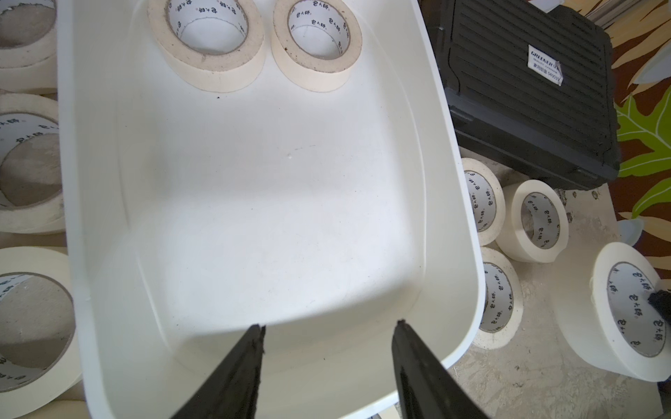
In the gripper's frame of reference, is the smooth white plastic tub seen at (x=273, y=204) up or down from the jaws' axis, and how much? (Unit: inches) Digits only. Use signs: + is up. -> -1.4
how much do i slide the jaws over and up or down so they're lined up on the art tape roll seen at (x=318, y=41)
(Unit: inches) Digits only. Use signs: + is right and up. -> -0.8, 5.2
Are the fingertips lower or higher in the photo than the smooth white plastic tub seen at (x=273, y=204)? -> Lower.
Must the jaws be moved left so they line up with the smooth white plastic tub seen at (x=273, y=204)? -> Yep.
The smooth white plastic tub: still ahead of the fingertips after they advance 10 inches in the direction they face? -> Nope.
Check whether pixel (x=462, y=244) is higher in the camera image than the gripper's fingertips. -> Yep.
